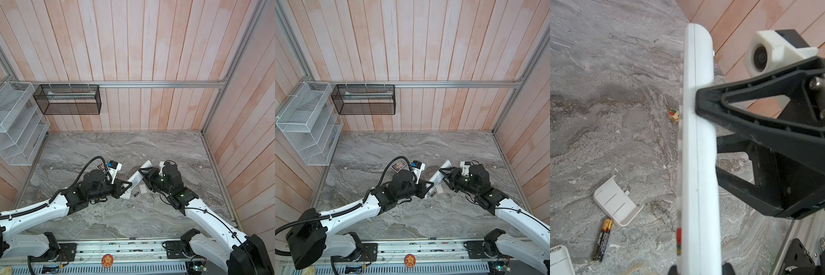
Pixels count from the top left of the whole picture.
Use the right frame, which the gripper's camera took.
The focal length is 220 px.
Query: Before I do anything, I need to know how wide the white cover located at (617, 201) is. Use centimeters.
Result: 3.8 cm wide.
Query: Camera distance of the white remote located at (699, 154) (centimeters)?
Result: The depth is 10.2 cm.
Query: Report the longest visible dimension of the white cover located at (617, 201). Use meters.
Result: Estimated 0.056 m.
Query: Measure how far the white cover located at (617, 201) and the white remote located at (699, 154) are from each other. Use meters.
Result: Looks like 0.213 m.
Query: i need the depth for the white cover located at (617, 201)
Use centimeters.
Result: Somewhere near 27.9 cm.
